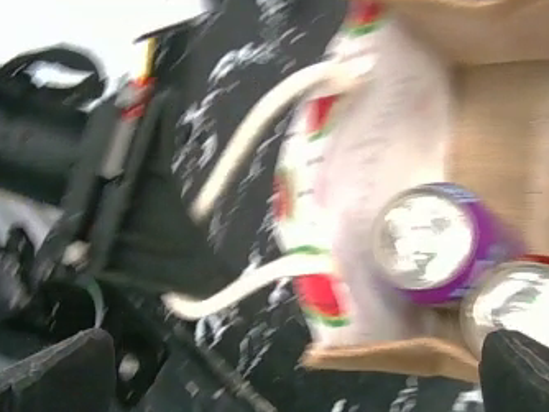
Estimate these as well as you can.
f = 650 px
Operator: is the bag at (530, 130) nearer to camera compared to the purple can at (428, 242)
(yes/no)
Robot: No
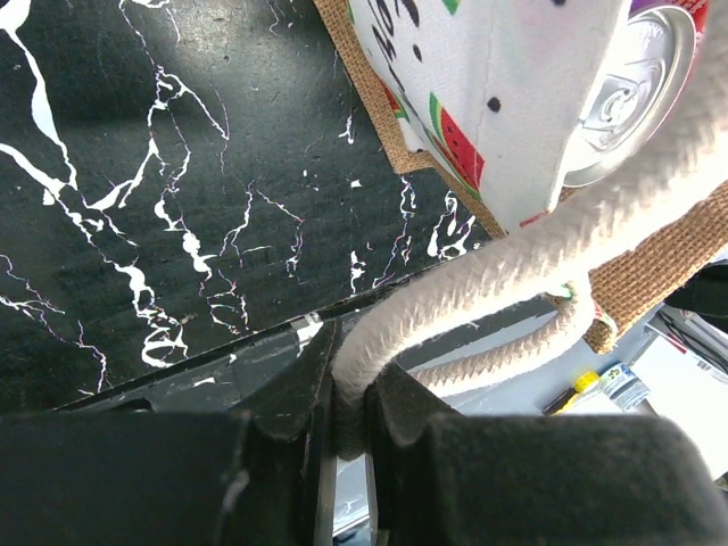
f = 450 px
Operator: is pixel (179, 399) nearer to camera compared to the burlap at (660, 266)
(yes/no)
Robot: No
